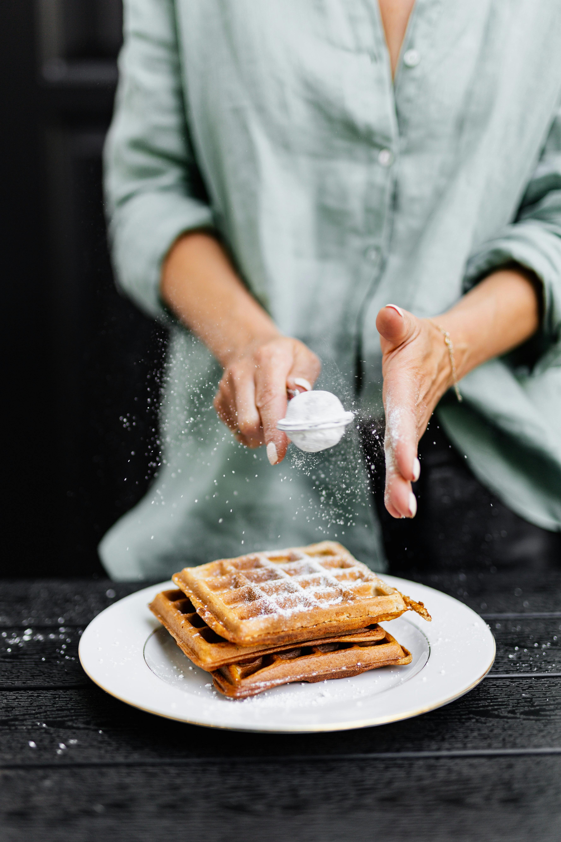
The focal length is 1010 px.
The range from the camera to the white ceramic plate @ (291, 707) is 57.8 centimeters.
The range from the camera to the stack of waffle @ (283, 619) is 61.1 centimeters.
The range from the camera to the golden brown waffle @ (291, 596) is 64.4 centimeters.
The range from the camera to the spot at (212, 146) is 91.3 centimeters.
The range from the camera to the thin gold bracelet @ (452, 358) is 78.2 centimeters.
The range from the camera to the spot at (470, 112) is 87.2 centimeters.
